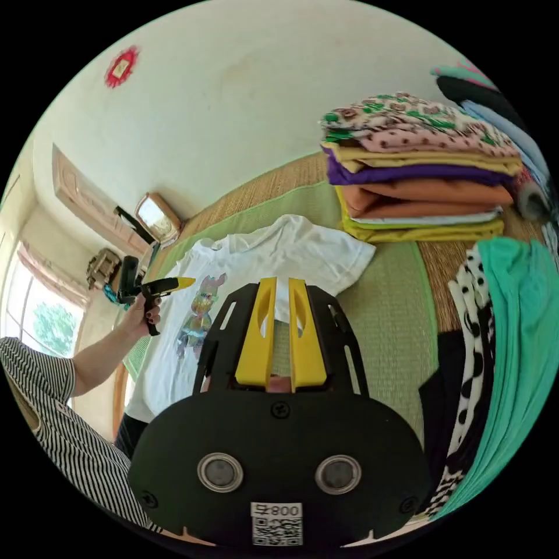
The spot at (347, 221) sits 0.25 m from the camera.
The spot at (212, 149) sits 0.50 m from the camera.
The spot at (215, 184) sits 0.66 m from the camera.
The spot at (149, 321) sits 0.26 m from the camera.
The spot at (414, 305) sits 0.17 m from the camera.
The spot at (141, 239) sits 1.30 m from the camera.
